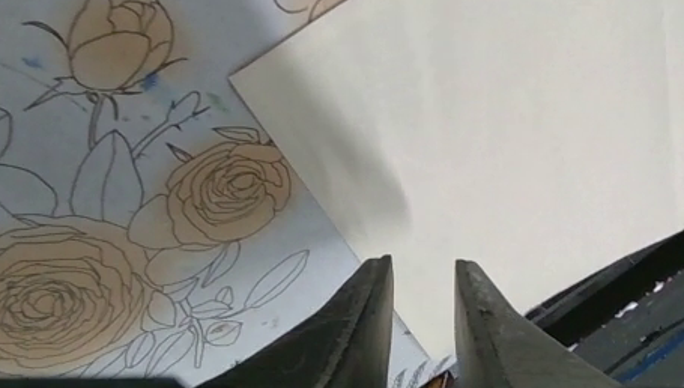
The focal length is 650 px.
Say the depth of the spot at (304, 27). Roughly is fine.
=> around 13cm
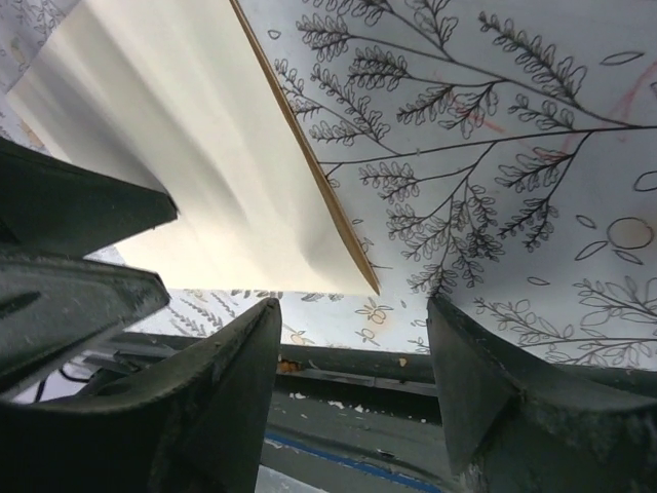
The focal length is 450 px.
Say the depth of the spot at (39, 186). Roughly is fine.
=> around 19cm
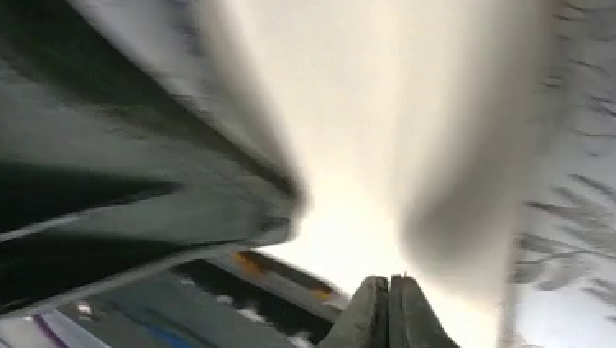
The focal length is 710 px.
Say the depth of the spot at (368, 25). Roughly is fine.
=> around 14cm
